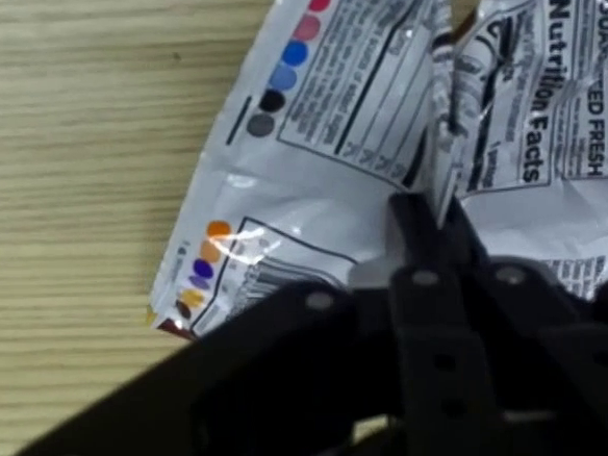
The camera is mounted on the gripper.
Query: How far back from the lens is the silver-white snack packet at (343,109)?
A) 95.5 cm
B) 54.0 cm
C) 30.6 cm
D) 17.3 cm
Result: D
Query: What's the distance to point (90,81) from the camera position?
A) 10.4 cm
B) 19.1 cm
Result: B
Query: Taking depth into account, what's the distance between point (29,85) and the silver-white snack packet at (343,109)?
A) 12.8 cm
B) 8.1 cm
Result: B
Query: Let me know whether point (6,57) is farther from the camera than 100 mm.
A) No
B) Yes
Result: B
